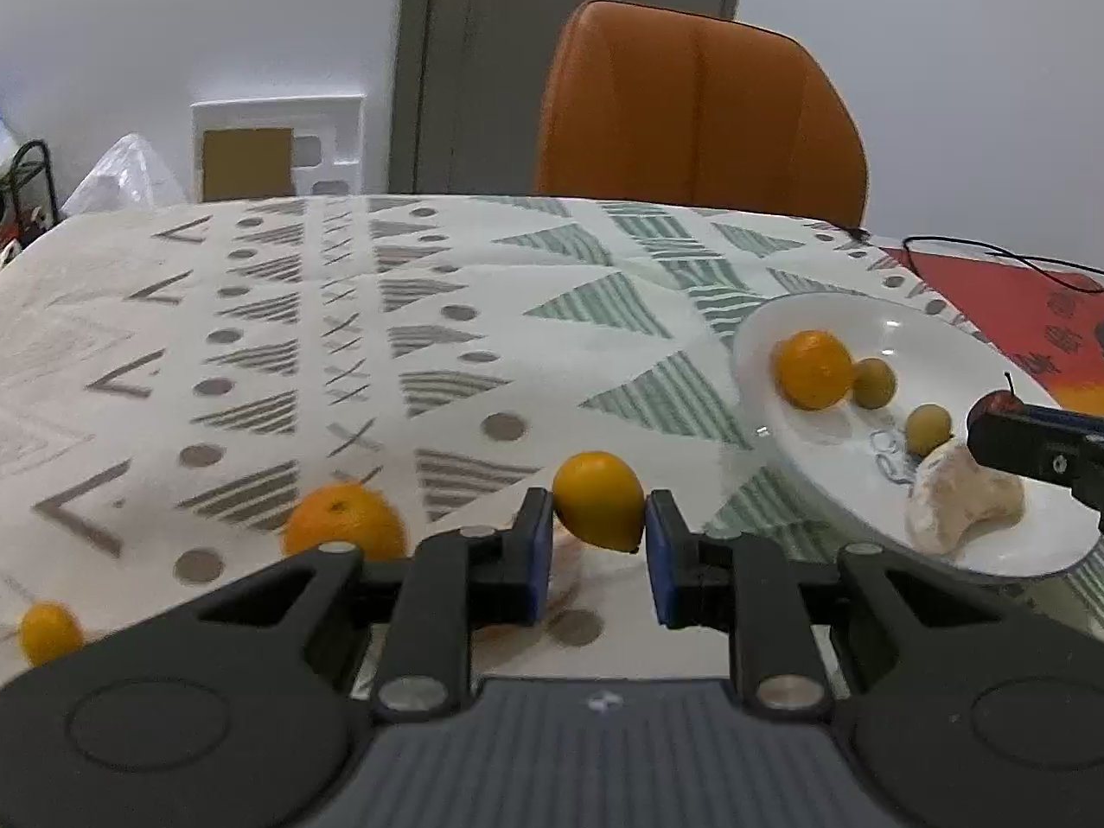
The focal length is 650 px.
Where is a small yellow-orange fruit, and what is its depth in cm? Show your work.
Pixel: (598, 499)
Endpoints: (592, 545), (605, 452)
Size in the image = √((605 − 592)² + (545 − 452)²) = 94 px
Real size ≈ 2.2 cm
Distance from the camera = focal length × real size / size in the image = 650 × 2.2 / 94 = 15.2 cm
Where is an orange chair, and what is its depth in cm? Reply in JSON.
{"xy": [700, 109], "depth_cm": 77.3}
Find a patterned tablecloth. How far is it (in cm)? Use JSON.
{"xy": [264, 329], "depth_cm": 29.4}
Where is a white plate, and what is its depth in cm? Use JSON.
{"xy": [834, 468], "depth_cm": 27.6}
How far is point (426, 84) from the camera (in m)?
1.477
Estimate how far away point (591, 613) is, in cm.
20.2
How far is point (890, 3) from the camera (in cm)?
105.9
